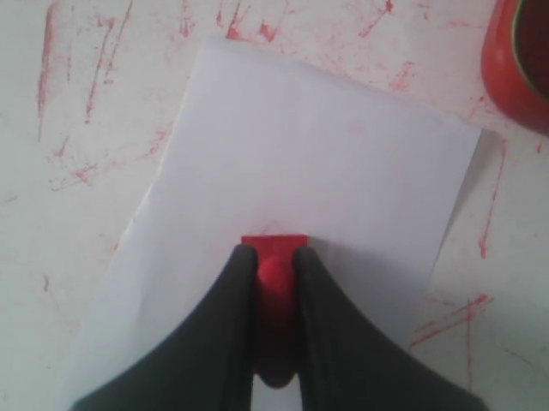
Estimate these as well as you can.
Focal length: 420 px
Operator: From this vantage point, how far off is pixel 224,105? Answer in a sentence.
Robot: It's about 0.144m away.
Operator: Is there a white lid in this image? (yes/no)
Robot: No.
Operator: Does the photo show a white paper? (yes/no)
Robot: Yes.
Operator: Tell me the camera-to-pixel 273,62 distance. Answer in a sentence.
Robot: It's about 0.145m away.
